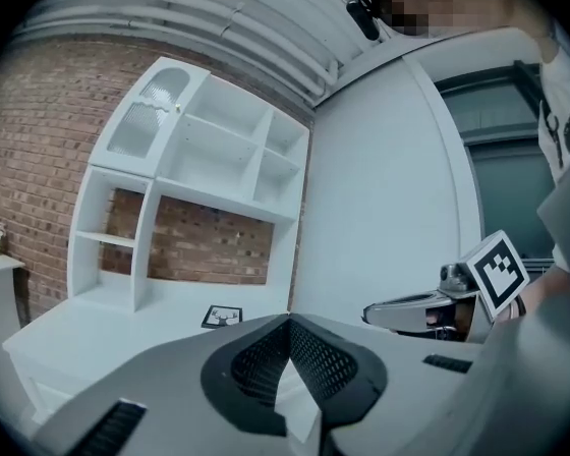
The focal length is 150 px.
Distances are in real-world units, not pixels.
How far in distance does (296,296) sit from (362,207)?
850 millimetres

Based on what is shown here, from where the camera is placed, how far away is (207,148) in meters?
0.79

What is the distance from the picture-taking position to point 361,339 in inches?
2.43

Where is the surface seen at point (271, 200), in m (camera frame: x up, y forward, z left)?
(0.192, 1.048, 0.094)

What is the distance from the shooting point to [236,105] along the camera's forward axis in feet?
2.62

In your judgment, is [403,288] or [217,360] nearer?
[217,360]

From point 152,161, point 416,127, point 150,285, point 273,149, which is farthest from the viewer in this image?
point 273,149

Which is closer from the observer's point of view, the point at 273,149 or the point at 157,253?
the point at 157,253

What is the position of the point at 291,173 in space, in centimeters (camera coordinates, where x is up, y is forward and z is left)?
(35.4, 97.5, -4.2)

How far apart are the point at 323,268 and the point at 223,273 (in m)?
0.68

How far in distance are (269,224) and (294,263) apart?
39.3 cm

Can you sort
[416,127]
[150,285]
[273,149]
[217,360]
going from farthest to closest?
[273,149] > [416,127] > [150,285] > [217,360]

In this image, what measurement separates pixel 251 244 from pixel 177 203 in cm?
53.3

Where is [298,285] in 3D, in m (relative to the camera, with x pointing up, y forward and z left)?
(-0.469, 1.203, -0.111)

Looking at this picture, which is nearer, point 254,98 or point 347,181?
point 254,98

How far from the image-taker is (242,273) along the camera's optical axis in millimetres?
986

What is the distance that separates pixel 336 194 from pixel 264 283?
0.84 m

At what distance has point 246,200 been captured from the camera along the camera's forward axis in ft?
2.30

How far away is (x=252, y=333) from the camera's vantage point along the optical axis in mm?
73

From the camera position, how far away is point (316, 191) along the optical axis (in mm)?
1280

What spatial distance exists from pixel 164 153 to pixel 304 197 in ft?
3.55

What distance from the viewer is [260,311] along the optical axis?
0.71 metres

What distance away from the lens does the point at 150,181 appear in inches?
18.49
